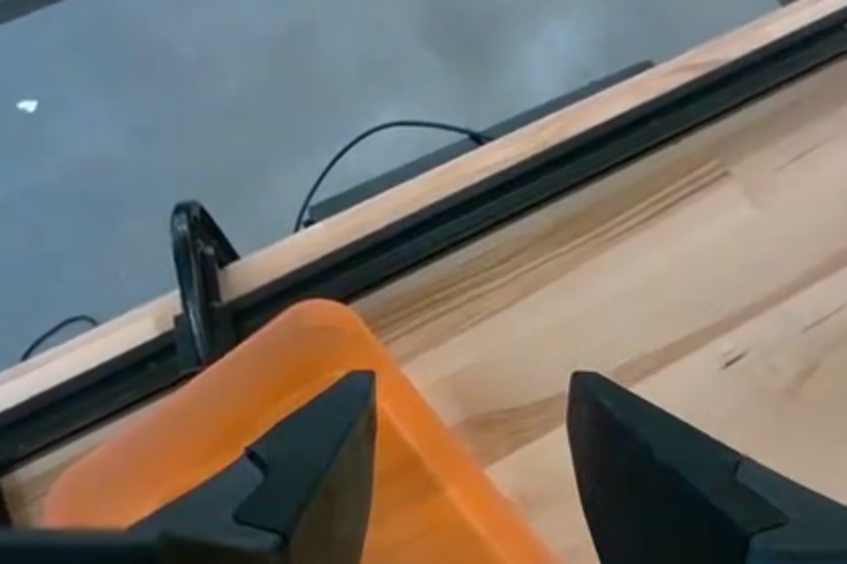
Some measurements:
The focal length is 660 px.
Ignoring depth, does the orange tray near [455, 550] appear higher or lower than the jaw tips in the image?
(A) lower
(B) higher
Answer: A
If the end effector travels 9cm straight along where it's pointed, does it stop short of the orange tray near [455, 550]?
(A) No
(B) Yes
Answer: B
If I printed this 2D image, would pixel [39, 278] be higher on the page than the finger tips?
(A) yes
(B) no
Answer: A
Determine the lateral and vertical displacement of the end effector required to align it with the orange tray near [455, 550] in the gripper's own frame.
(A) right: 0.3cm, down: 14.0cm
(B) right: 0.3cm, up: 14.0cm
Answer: A
